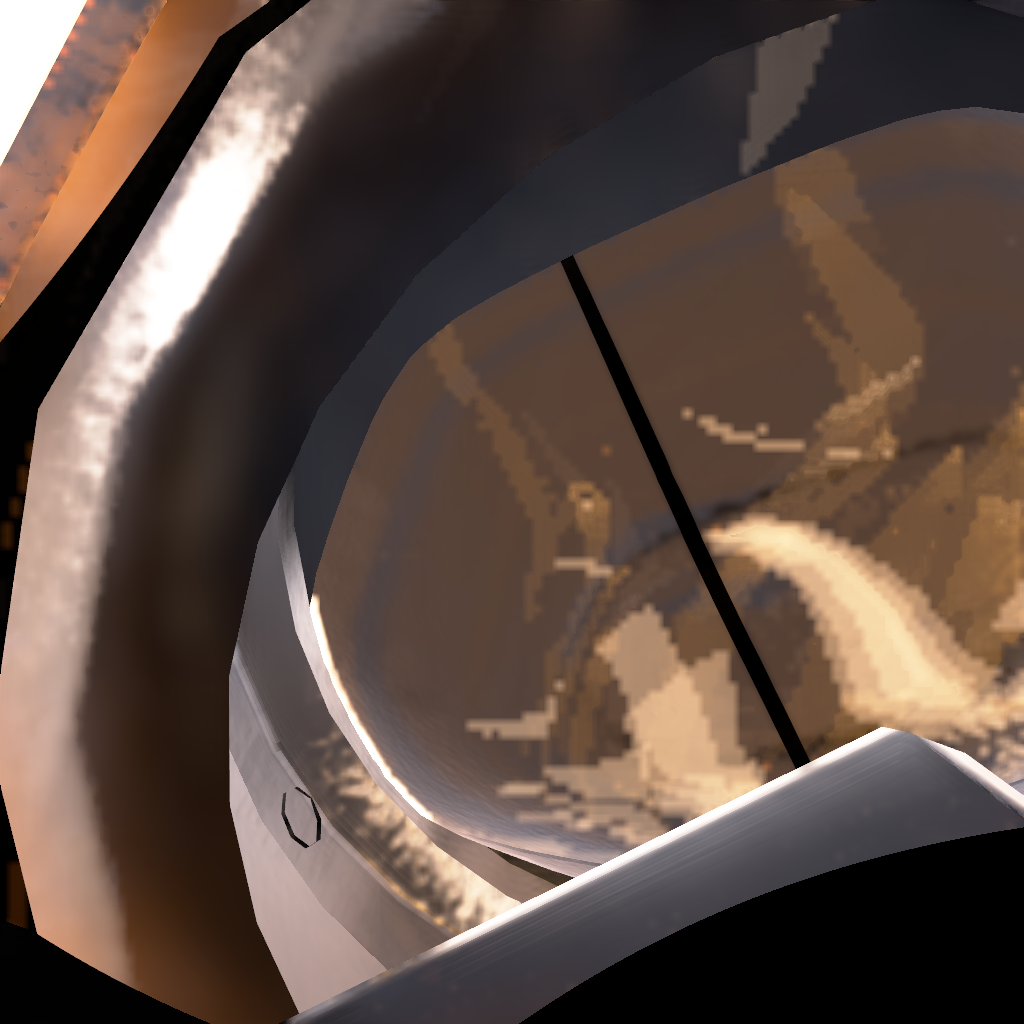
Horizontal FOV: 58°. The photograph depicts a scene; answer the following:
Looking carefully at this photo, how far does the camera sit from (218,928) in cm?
2.8

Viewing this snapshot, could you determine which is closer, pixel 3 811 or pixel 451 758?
pixel 3 811

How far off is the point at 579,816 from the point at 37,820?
0.026m

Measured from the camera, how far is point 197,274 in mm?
22

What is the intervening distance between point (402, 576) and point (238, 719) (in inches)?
0.45

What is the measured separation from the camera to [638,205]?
47 mm

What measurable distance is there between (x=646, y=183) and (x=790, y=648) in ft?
0.078

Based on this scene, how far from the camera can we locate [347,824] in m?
0.053

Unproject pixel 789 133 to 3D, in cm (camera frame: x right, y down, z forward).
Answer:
(1.4, -1.9, 4.5)

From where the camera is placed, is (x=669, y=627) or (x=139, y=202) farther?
(x=669, y=627)

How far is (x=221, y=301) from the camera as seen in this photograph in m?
0.023

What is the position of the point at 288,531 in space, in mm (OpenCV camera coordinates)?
(-13, 1, 52)

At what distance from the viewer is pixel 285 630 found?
0.168 feet

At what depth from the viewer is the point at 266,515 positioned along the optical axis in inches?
0.95

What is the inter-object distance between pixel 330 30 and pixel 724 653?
0.030 meters

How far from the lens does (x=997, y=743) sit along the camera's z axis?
0.042 m

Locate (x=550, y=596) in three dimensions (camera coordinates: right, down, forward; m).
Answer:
(0.002, 0.004, 0.042)

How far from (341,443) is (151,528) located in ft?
0.089

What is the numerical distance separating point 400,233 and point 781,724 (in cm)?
2.9

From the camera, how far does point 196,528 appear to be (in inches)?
0.96

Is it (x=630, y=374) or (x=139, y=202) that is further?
(x=630, y=374)
